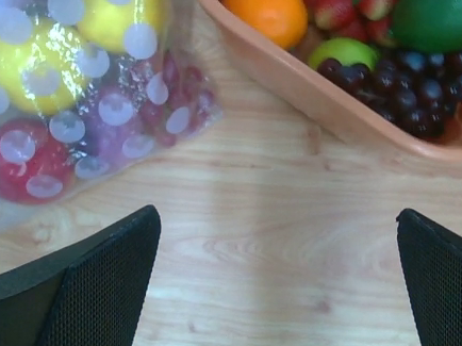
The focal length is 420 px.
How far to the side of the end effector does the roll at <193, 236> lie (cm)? This photo doesn't show any roll.
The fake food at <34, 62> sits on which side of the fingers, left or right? left
